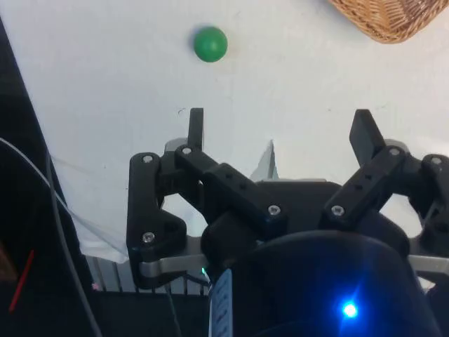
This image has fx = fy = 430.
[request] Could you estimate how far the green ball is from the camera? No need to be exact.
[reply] 53 centimeters.
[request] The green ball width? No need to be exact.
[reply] 4 centimeters.
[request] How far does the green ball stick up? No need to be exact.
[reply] 4 centimeters.
